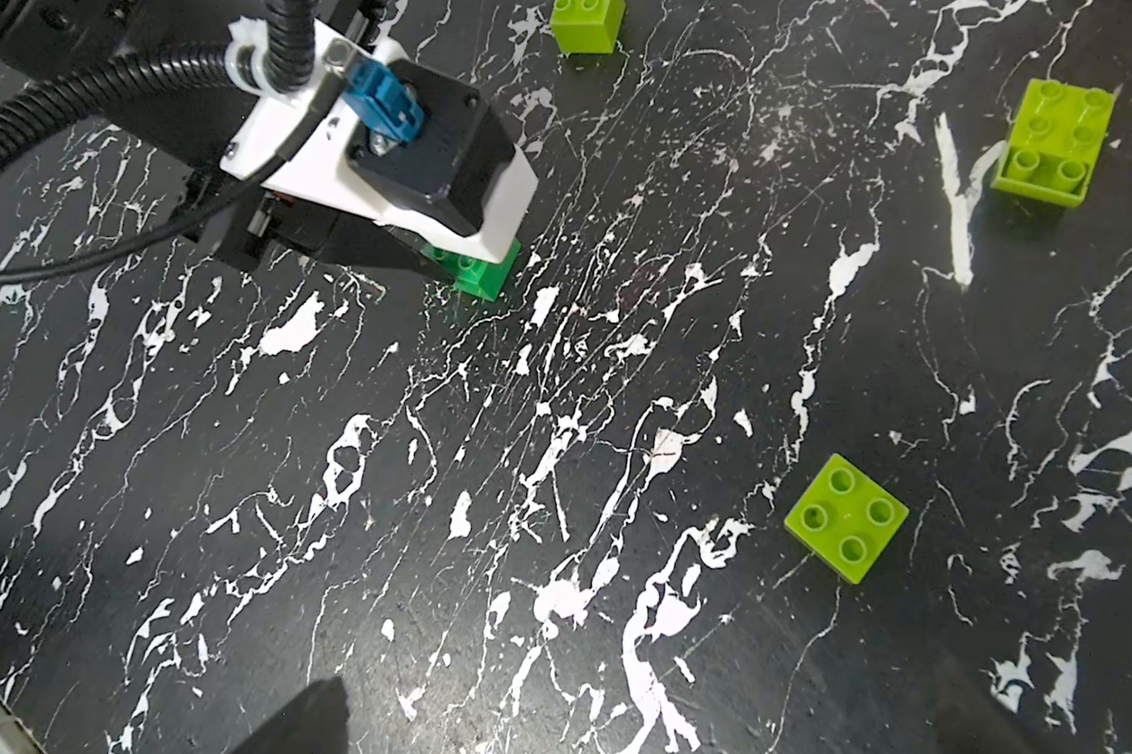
Input: Tell me how far into the scene the lego at 1057,127 sits, measured from the camera. Answer in cm. Just the number.
Output: 24.2
Input: What's the real length of the lego at 1057,127, longest dimension in cm? Just the number.
Output: 5.0
Input: If I'm looking through this camera, how far away is the square lime brick at 843,516 in cm? Just the number.
Output: 21.8
